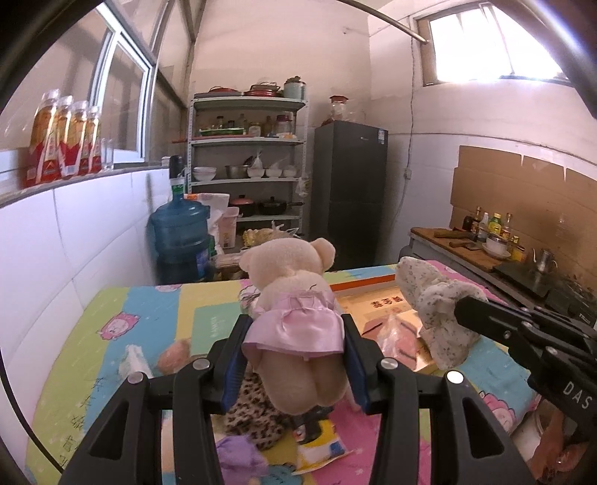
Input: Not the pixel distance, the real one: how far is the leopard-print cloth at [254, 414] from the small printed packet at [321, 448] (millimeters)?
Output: 76 mm
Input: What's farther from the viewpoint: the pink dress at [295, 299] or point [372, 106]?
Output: point [372, 106]
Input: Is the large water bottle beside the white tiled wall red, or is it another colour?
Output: Blue
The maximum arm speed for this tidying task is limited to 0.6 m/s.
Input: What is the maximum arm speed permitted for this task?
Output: The maximum permitted arm speed is 0.6 m/s.
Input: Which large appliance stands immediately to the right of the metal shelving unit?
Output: Refrigerator
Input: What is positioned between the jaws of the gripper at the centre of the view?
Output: A plush teddy bear in a pink dress is between the jaws.
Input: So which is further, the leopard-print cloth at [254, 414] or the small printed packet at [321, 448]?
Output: the leopard-print cloth
